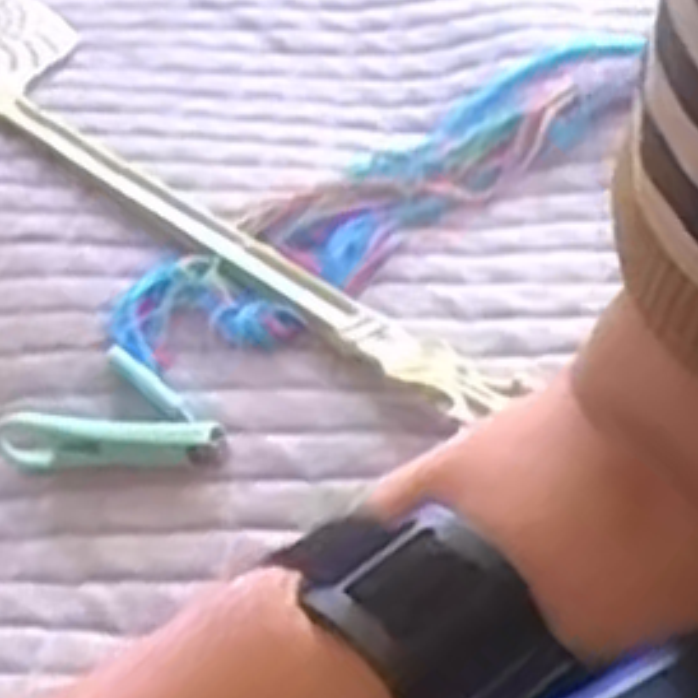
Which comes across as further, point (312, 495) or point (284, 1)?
point (284, 1)

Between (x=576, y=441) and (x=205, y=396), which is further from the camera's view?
(x=205, y=396)

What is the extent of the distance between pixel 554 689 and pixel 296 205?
373mm

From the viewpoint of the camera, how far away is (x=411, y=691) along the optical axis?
334 millimetres

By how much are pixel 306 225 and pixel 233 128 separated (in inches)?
4.61

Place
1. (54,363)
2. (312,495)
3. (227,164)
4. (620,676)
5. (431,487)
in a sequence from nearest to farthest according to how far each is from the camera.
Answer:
(620,676), (431,487), (312,495), (54,363), (227,164)

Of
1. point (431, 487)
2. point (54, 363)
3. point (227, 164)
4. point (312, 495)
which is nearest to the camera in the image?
point (431, 487)

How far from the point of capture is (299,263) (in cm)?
64.3

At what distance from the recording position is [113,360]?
0.61m

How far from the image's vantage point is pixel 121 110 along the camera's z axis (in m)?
0.79

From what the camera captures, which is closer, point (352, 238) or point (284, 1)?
point (352, 238)

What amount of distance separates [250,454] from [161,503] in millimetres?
33

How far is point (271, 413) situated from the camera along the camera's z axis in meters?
0.58

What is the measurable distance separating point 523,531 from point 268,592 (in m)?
0.05

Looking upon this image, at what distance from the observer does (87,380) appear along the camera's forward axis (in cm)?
61.1

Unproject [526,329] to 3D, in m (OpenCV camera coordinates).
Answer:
(0.064, -0.007, 0.601)

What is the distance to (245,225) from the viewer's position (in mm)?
673

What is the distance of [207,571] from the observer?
52.5cm

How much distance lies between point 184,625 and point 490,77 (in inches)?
18.89

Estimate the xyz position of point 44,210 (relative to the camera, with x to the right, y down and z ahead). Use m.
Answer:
(-0.125, -0.058, 0.709)

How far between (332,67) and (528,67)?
0.10m

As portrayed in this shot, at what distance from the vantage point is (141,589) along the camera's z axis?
0.52 meters

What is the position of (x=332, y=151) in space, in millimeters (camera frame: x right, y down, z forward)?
(-7, -86, 737)
